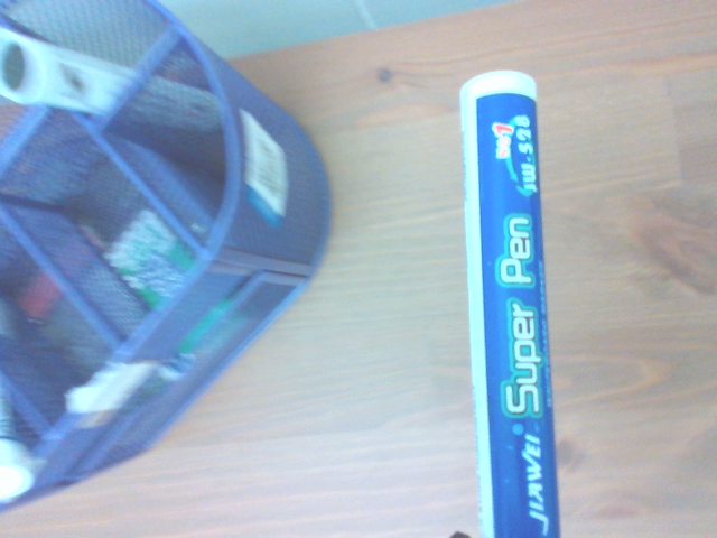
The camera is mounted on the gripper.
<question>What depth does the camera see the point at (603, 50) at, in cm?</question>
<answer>approx. 26.5 centimeters</answer>
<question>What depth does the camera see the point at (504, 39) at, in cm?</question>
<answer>approx. 27.2 centimeters</answer>
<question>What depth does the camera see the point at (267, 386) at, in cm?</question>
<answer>approx. 29.6 centimeters</answer>
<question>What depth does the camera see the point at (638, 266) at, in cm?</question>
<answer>approx. 26.5 centimeters</answer>
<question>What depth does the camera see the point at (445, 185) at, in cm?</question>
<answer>approx. 27.8 centimeters</answer>
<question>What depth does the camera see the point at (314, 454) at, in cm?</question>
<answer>approx. 29.3 centimeters</answer>
